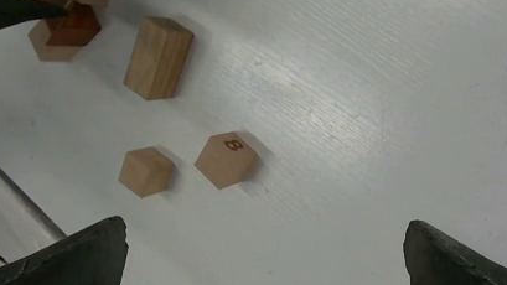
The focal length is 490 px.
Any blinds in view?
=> No.
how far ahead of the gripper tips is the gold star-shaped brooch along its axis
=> There isn't a gold star-shaped brooch in this view.
